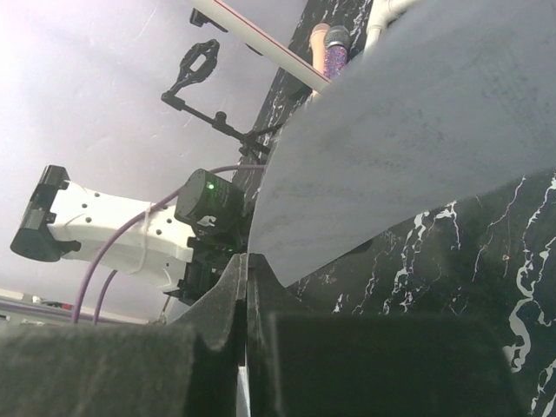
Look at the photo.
> Pixel column 117, row 310 — depth? In m, please. Digits only.
0.957
> Check if pixel column 479, row 196 is closer to camera than pixel column 504, row 334.
No
> Find the distance between pixel column 64, row 21 and the camera. In m, please. Digits only.
0.767
